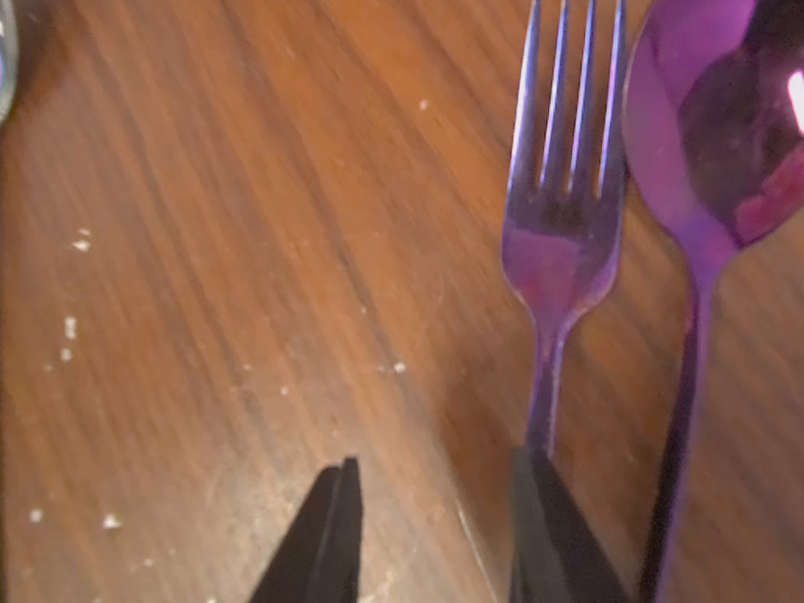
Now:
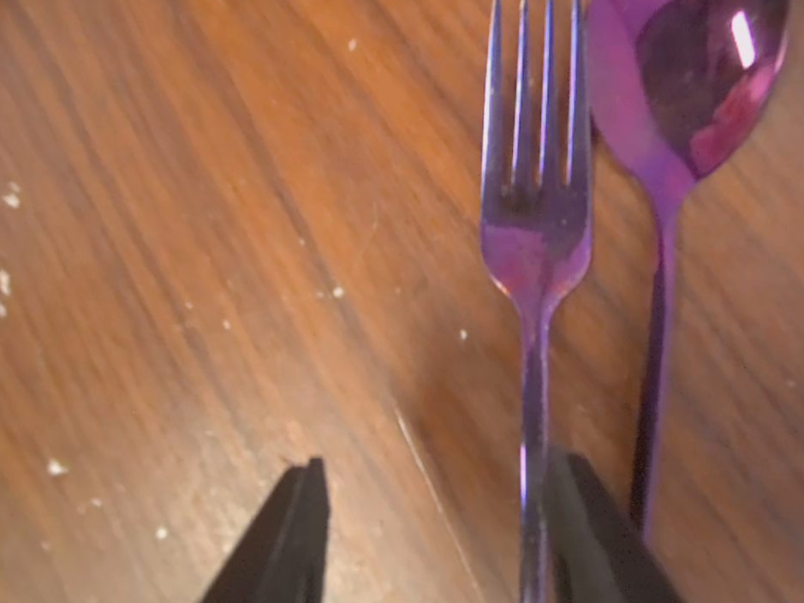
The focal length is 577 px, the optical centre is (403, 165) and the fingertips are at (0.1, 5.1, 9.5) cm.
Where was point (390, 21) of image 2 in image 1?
[464, 82]
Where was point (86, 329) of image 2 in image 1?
[146, 382]
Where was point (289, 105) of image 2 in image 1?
[356, 166]
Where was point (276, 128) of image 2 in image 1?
[343, 189]
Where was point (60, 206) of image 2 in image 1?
[126, 255]
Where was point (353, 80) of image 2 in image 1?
[422, 143]
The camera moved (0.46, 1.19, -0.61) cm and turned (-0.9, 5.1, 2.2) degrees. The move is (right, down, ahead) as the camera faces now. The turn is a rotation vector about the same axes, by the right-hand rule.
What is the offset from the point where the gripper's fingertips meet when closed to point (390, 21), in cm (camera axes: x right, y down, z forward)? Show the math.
In image 1: (464, 82)
Lens distortion: small, but non-square pixels can throw off triangulation
Depth by eye ≈ 13.6 cm
Right of the camera ≈ -0.3 cm
Down from the camera ≈ -3.2 cm
From the fingertips = (right, down, depth) - fingertips = (-0.3, -3.2, 13.6) - (0.1, 5.1, 9.5) = (-0.4, -8.3, 4.1) cm
Would the fingertips close on that exact spot? no
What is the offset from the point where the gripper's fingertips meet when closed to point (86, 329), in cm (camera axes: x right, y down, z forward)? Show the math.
In image 1: (146, 382)
Lens distortion: small
Without the rotation = (146, 382) rotated by (0.9, -5.1, -2.2) degrees = (92, 392)
Parallax in y = 392 - 329 = 63 px
Pixels from centre = 392 - 165 = 227 px
Depth = (focal length × move down - pixels from centre × move ahead) / parallax = (577 × 1.19 - 227 × (-0.61)) / 63 = (686.63 - (-138.47)) / 63 = 825.1 / 63 = 13.1 cm
Right of the camera ≈ -7.2 cm
Down from the camera ≈ 3.5 cm
From the fingertips = (right, down, depth) - fingertips = (-7.2, 3.5, 13.1) - (0.1, 5.1, 9.5) = (-7.3, -1.6, 3.6) cm
Would the fingertips close on that exact spot? no
